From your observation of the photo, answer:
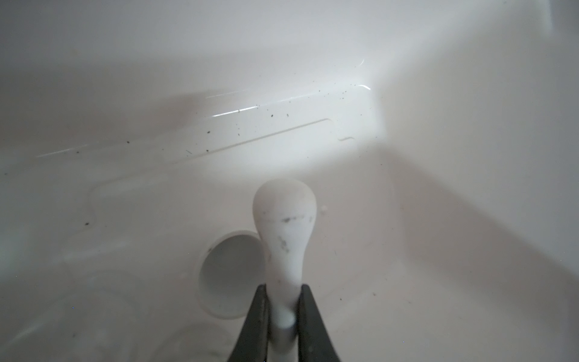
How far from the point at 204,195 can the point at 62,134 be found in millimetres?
76

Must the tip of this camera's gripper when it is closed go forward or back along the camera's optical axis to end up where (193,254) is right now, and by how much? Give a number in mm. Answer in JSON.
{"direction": "forward", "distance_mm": 39}

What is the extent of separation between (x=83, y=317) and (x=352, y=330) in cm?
18.9

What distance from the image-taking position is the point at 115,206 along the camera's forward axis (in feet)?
0.381

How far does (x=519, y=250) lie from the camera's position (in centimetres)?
13.7

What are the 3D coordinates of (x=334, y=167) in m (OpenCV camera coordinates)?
(0.045, -0.010, 0.173)

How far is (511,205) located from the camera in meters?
0.134

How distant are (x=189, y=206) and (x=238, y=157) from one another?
0.144 ft

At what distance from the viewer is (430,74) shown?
0.148 m

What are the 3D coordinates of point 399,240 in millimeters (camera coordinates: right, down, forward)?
(119, 57, 205)

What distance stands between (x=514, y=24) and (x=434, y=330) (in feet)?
0.636

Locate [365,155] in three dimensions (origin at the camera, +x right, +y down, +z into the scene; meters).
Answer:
(0.077, -0.021, 0.186)

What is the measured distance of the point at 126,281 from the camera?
119 mm

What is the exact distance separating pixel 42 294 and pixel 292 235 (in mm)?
141

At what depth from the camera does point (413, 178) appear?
18.6cm

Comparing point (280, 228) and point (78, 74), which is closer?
point (280, 228)

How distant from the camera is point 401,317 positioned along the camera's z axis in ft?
0.574

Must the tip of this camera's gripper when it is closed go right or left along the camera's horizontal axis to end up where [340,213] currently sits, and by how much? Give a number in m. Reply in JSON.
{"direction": "right", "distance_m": 0.052}

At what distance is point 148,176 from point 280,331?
106mm

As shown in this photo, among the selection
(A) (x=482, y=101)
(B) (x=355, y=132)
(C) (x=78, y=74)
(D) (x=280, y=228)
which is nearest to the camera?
(D) (x=280, y=228)

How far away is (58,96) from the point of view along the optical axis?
0.341 feet

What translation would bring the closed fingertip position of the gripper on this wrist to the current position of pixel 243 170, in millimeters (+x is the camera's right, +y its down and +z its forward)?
(-26, -58, 49)

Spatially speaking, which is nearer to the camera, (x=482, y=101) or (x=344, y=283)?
(x=482, y=101)

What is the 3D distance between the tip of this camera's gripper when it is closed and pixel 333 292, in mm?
103

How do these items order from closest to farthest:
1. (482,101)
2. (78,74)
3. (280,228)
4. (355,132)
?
1. (280,228)
2. (78,74)
3. (482,101)
4. (355,132)

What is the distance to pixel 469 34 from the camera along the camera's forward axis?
4.84 inches
